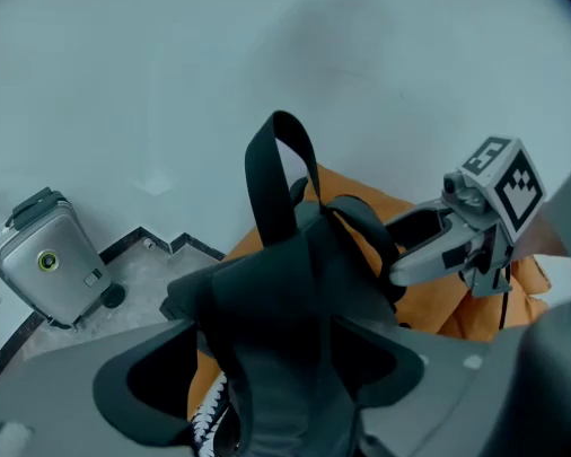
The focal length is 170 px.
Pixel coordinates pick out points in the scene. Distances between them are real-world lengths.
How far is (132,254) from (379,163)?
1335 mm

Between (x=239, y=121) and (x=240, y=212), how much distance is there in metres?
0.356

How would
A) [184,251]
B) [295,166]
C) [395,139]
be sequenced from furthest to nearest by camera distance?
[184,251] → [295,166] → [395,139]

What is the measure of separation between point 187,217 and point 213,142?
0.477 metres

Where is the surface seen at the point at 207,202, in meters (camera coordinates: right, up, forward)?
(-0.362, 0.124, 0.740)

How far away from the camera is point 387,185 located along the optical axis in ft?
1.544

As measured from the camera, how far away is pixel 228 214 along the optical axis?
73.8cm

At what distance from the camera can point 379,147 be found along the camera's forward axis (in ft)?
1.401

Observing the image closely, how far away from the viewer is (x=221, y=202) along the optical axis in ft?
2.335

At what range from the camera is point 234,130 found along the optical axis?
52.7 cm

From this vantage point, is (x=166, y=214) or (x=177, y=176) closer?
(x=177, y=176)

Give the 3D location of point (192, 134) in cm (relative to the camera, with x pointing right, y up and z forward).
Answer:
(-36.1, 37.8, 57.5)

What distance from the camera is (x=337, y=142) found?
0.459 m

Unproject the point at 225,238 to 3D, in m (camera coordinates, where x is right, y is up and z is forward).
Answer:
(-0.307, -0.050, 0.831)

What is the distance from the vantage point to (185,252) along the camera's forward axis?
3.279ft

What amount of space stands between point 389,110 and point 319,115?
0.190m

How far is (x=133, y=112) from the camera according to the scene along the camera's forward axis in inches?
21.85

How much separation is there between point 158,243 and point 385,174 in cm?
122.1

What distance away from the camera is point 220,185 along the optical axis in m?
0.666

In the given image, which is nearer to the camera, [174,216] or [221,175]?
[221,175]

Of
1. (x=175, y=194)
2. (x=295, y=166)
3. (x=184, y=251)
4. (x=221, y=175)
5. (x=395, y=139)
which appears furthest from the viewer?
(x=184, y=251)

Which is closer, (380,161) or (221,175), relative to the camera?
(380,161)

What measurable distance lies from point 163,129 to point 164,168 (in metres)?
0.195
